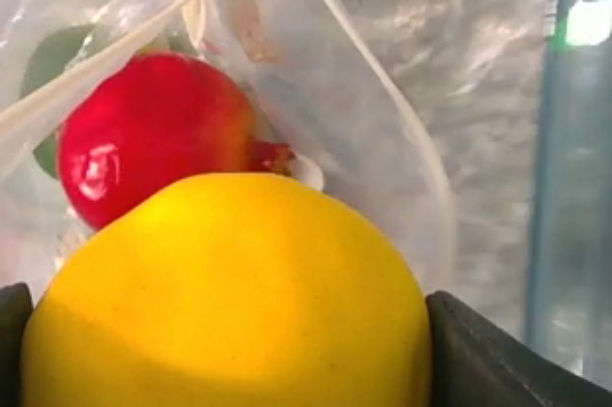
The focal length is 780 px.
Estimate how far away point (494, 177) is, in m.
0.257
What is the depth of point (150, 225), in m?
0.128
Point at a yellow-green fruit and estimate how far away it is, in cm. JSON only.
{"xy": [225, 354], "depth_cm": 11.3}
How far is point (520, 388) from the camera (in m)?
0.094
